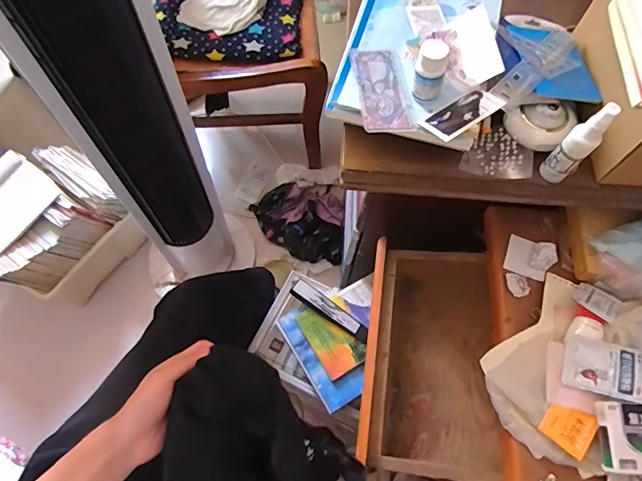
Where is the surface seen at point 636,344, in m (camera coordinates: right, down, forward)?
(0.390, 0.129, 0.533)

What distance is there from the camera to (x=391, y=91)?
52.5cm

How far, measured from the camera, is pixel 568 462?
0.53 metres

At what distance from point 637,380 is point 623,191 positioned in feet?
0.77

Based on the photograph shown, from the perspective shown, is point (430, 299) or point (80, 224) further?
point (80, 224)

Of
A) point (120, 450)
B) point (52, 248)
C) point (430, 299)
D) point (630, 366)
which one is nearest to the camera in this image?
point (120, 450)

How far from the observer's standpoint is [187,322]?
70.3cm

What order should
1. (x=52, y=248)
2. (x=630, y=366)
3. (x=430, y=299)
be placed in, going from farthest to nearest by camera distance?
1. (x=52, y=248)
2. (x=430, y=299)
3. (x=630, y=366)

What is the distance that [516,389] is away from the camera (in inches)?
21.86

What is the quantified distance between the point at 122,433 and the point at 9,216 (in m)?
0.86

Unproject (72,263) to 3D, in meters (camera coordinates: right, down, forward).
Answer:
(-0.617, 0.057, 1.077)

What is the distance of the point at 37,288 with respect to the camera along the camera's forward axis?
3.415 ft

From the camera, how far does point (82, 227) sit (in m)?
1.05

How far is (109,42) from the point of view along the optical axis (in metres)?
0.62

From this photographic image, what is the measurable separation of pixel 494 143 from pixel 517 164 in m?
0.04

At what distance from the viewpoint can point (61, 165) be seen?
1.09m

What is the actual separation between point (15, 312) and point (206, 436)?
1.04 m

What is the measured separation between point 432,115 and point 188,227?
26.56 inches

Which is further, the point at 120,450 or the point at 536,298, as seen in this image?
the point at 536,298

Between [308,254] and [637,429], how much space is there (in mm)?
898

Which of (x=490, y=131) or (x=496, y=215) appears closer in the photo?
(x=490, y=131)

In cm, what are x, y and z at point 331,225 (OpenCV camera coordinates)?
(3.0, -4.3, 125.8)

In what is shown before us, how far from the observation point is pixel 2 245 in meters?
1.02
